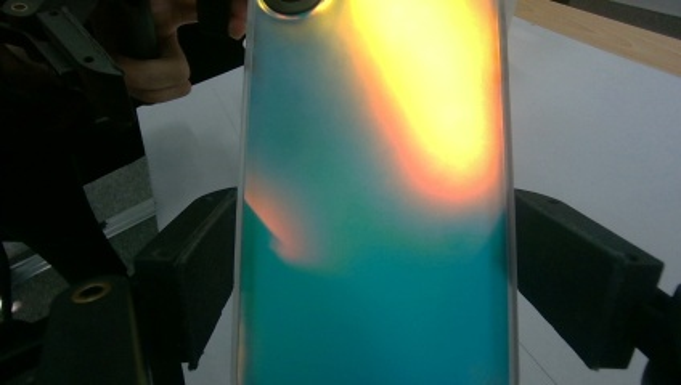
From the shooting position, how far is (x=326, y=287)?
0.08 meters

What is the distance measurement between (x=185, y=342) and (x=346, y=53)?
0.07m

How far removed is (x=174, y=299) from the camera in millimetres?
62

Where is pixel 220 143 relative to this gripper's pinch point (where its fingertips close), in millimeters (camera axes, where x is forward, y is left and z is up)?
(288, 146, 62)

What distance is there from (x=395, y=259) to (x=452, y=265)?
1.2cm

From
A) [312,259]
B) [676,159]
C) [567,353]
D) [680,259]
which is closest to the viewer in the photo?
[312,259]

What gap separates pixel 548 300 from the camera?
0.08 metres

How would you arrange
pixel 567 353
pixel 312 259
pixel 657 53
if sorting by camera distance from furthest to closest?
pixel 657 53 → pixel 567 353 → pixel 312 259

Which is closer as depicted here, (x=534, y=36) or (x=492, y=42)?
(x=492, y=42)

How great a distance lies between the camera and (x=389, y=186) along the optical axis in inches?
3.13

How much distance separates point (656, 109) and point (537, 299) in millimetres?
345

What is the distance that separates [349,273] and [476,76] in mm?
56

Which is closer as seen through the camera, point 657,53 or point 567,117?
point 567,117

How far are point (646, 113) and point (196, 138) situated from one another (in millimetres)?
457

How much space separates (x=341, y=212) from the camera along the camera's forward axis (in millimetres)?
79

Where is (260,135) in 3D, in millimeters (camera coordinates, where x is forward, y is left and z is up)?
(82, 18, 13)

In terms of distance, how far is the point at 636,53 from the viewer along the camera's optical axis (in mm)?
396

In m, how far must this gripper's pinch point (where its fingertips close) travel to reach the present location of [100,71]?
0.10

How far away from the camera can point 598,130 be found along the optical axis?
0.31 metres

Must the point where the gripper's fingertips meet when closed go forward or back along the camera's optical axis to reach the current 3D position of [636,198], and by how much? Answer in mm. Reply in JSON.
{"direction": "forward", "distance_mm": 147}

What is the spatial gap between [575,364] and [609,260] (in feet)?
0.60

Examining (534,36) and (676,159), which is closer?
(676,159)

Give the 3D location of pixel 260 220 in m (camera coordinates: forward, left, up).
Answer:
(0.079, 0.018, -0.006)

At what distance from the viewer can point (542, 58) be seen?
0.39 metres

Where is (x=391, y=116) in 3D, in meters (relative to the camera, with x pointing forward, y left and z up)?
(0.082, -0.012, 0.018)

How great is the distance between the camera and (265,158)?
0.08m

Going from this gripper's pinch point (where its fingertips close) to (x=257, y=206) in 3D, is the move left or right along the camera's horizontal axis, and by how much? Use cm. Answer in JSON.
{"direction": "left", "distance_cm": 2.8}
